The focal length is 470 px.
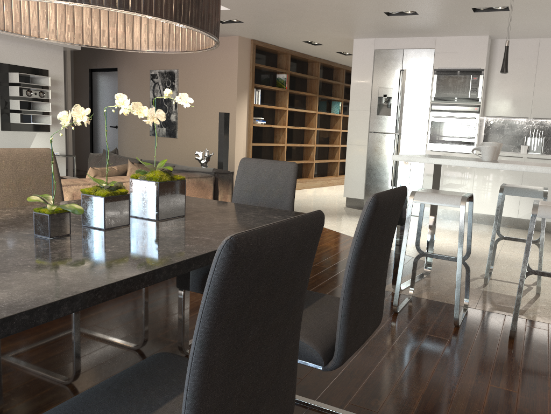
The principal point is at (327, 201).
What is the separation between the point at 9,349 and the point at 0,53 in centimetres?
654

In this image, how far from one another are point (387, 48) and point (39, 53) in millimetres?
5020

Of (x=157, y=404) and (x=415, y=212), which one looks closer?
(x=157, y=404)

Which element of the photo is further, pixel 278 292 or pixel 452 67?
pixel 452 67

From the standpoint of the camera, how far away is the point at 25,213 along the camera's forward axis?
71.1 inches

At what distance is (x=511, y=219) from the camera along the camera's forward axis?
6.36 meters

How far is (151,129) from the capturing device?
8.61 metres

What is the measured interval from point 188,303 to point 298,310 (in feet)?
3.73

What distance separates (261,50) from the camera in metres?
8.08

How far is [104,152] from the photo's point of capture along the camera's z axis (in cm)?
510

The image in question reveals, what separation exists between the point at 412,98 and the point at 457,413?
5.30m

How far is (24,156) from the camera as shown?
7.60ft

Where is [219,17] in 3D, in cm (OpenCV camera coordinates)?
(-36, -62, 159)

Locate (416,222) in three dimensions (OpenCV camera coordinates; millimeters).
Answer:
(1199, 270, 6366)

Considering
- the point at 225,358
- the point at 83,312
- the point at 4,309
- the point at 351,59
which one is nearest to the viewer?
the point at 225,358

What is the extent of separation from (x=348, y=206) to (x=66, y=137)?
4724mm

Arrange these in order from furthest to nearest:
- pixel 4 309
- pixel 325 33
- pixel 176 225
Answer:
pixel 325 33 > pixel 176 225 > pixel 4 309

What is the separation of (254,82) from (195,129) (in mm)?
1285

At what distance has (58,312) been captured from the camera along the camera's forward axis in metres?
0.98

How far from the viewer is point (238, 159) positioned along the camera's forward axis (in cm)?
761

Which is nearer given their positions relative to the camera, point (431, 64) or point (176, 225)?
point (176, 225)

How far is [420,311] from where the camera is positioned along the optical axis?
3.13 meters

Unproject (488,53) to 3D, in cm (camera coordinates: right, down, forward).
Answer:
(218, -200, 639)
